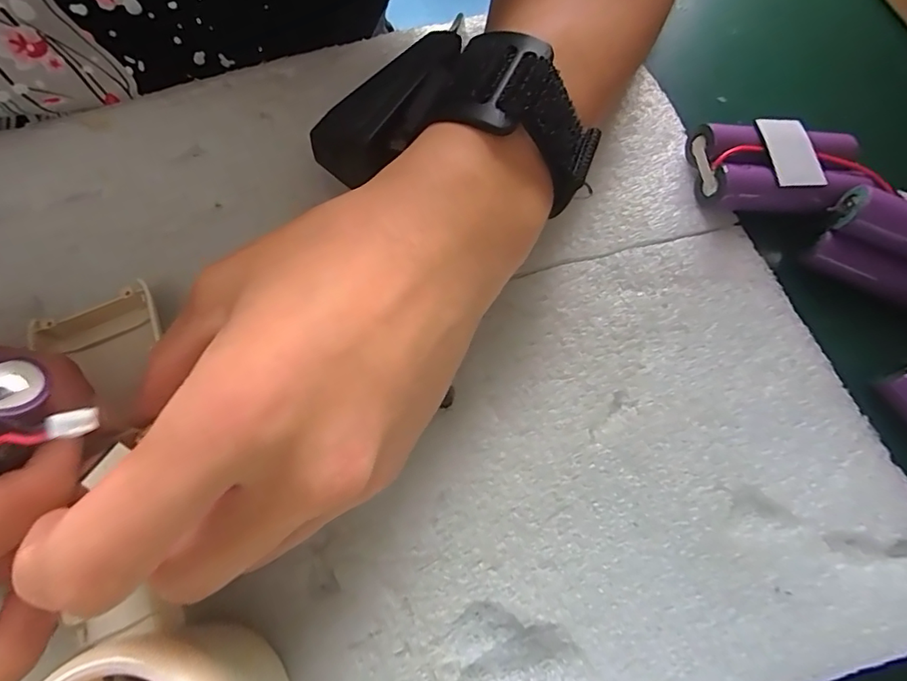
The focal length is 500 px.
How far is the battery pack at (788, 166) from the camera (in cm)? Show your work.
Endpoints: (695, 172), (870, 172)
Physical span ≈ 7.0 cm
Span in pixels = 870 - 695 = 175 px
Distance = focal length · physical span / span in pixels = 500 · 7.0 / 175 = 20.0 cm
